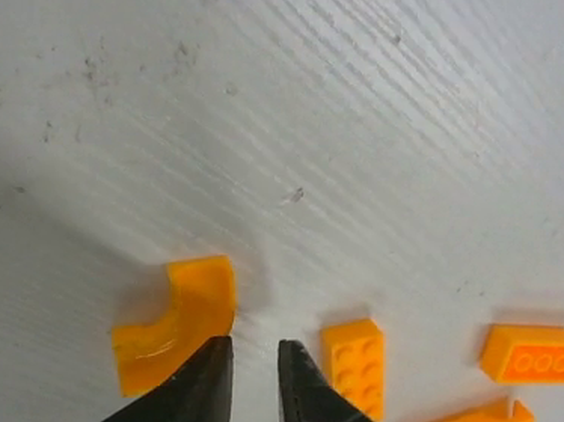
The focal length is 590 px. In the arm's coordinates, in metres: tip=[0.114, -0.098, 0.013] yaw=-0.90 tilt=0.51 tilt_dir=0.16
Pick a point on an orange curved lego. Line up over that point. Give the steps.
Orange curved lego: pixel (154, 350)
Where the gripper would land: (249, 302)
Error right in the picture ~ -0.027 m
Error up in the picture ~ -0.004 m
Picture right, in the arm's axes = (cos(yaw), sin(yaw)) = (cos(-0.90), sin(-0.90)) = (0.622, -0.783)
Picture up, in the arm's axes = (-sin(yaw), cos(yaw)) = (0.783, 0.622)
Move = error right * picture right + error up * picture up = -0.027 * (0.622, -0.783) + (-0.004) * (0.783, 0.622) = (-0.020, 0.019) m
New position = tip + move = (0.114, -0.098) + (-0.020, 0.019) = (0.094, -0.079) m
Distance to move = sqrt((-0.020)**2 + 0.019**2) = 0.028 m
Lined up before the move (within 0.02 m)? 0.028 >= 0.02, so no
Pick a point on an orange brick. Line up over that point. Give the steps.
Orange brick: pixel (519, 354)
Where the gripper would land: (249, 302)
Error right in the picture ~ 0.084 m
Error up in the picture ~ -0.027 m
Picture right, in the arm's axes = (cos(yaw), sin(yaw)) = (cos(-0.90), sin(-0.90)) = (0.622, -0.783)
Picture up, in the arm's axes = (-sin(yaw), cos(yaw)) = (0.783, 0.622)
Move = error right * picture right + error up * picture up = 0.084 * (0.622, -0.783) + (-0.027) * (0.783, 0.622) = (0.031, -0.083) m
New position = tip + move = (0.114, -0.098) + (0.031, -0.083) = (0.145, -0.181) m
Distance to move = sqrt(0.031**2 + (-0.083)**2) = 0.089 m
Lined up before the move (within 0.02 m)? 0.089 >= 0.02, so no
